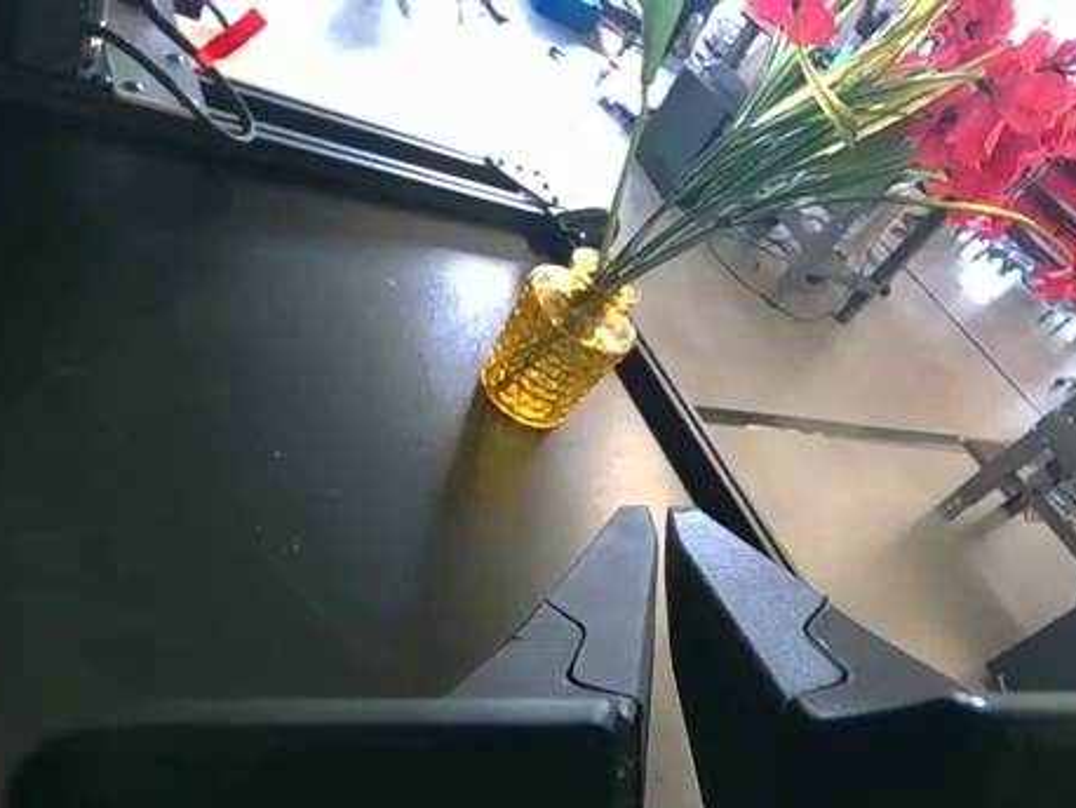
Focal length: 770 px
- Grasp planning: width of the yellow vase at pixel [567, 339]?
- 6.5 centimeters
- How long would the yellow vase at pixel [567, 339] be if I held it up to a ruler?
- 9.2 centimeters
